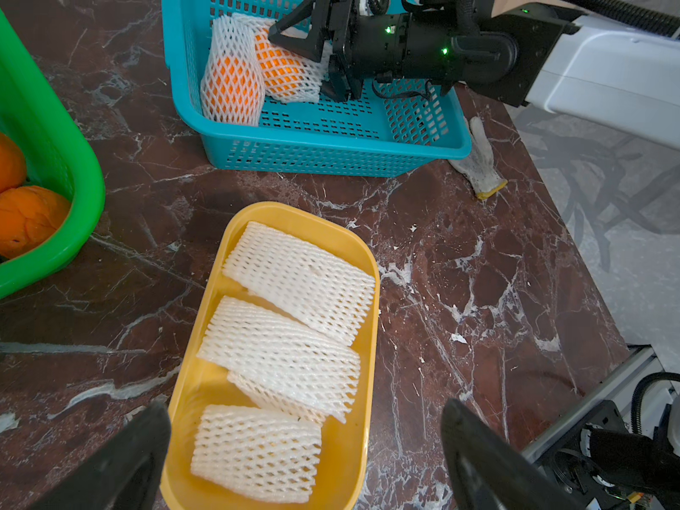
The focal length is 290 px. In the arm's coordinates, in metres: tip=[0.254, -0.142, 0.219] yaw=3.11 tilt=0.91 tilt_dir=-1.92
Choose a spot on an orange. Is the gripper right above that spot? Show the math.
Orange: pixel (29, 211)
Going straight down, the gripper lands at: (223, 391)
Gap right in the picture ≈ -0.157 m
Gap up in the picture ≈ 0.116 m
Picture right, in the arm's axes = (cos(yaw), sin(yaw)) = (cos(3.11), sin(3.11)) = (-1.000, 0.032)
Picture up, in the arm's axes = (-sin(yaw), cos(yaw)) = (-0.032, -1.000)
Move = gap right × picture right + gap up × picture up = -0.157 × (-1.000, 0.032) + 0.116 × (-0.032, -1.000) = (0.153, -0.121) m
New position = tip + move = (0.254, -0.142) + (0.153, -0.121) = (0.407, -0.263) m
Distance to move = √(0.153² + (-0.121)²) = 0.195 m
Lined up (within 0.02 m)? 0.195 ≥ 0.02, so no
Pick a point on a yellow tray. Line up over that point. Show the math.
Yellow tray: pixel (301, 222)
Going straight down, the gripper lands at: (223, 391)
Gap right in the picture ≈ 0.056 m
Gap up in the picture ≈ 0.150 m
Picture right, in the arm's axes = (cos(yaw), sin(yaw)) = (cos(3.11), sin(3.11)) = (-1.000, 0.032)
Picture up, in the arm's axes = (-sin(yaw), cos(yaw)) = (-0.032, -1.000)
Move = gap right × picture right + gap up × picture up = 0.056 × (-1.000, 0.032) + 0.150 × (-0.032, -1.000) = (-0.061, -0.148) m
New position = tip + move = (0.254, -0.142) + (-0.061, -0.148) = (0.193, -0.290) m
Distance to move = √((-0.061)² + (-0.148)²) = 0.160 m
Lined up before the move (within 0.02 m)? 0.160 ≥ 0.02, so no
